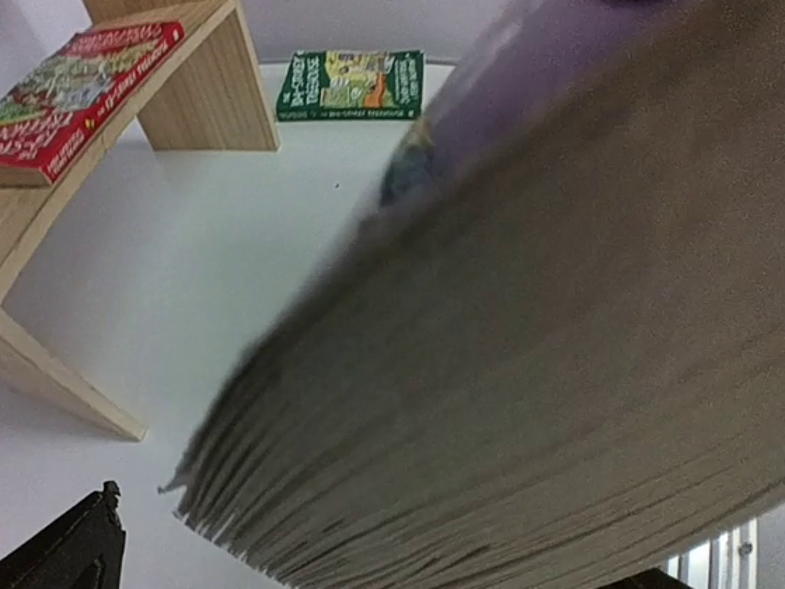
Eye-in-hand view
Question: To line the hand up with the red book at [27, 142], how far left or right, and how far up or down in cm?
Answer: 21 centimeters to the left, then 6 centimeters up

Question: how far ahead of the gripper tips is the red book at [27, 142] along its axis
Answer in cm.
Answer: 23 centimeters

